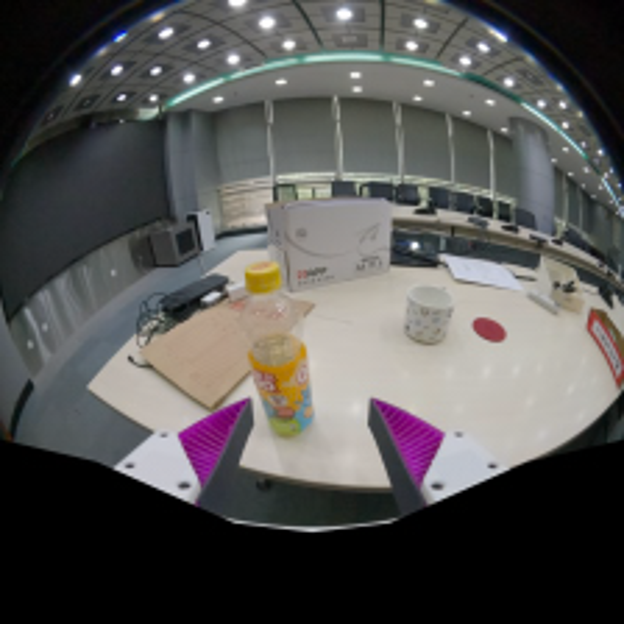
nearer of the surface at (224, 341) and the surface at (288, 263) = The surface at (224, 341).
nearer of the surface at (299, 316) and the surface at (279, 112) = The surface at (299, 316).
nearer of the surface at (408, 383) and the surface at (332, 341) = The surface at (408, 383).
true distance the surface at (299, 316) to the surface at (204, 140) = 532.6 centimeters.
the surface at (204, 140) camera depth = 364.0 centimeters.
